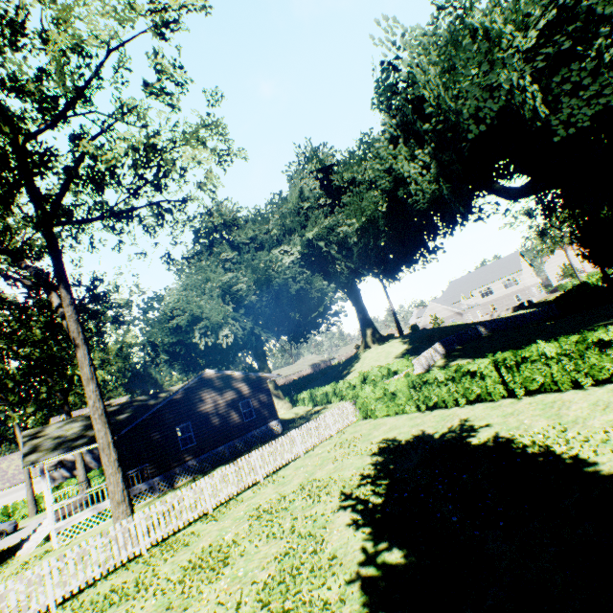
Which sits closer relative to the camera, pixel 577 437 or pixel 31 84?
pixel 577 437

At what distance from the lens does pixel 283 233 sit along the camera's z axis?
35.3 metres

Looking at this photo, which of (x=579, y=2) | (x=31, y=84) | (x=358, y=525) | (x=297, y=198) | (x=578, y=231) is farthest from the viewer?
(x=578, y=231)

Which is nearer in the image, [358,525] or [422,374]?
[358,525]

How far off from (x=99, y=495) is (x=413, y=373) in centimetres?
2439

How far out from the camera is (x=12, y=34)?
34.2 ft

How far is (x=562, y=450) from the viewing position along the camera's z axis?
7.56 m

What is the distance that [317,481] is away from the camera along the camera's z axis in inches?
458

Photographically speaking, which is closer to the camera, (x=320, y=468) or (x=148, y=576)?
(x=148, y=576)

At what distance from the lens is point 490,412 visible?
12047 mm

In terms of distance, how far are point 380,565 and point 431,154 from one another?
2194 cm

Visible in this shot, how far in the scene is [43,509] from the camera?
111 ft

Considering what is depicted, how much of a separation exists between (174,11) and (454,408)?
66.5 ft

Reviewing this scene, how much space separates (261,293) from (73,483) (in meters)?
31.7

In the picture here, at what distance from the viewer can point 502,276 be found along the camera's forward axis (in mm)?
65375

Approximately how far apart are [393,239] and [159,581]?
3876 centimetres

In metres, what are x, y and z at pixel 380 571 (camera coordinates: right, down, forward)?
(1.41, 5.03, 5.82)

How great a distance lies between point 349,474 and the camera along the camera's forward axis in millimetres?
11125

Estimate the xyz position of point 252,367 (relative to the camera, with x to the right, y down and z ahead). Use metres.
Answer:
(-9.19, 10.32, 52.03)

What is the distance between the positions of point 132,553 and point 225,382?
558 inches

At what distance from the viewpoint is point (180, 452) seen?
2084 centimetres

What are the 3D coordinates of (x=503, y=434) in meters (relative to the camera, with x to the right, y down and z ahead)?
(6.23, 4.04, 9.70)

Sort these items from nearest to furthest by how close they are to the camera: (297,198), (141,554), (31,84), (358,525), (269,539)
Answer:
(358,525) < (269,539) < (31,84) < (141,554) < (297,198)
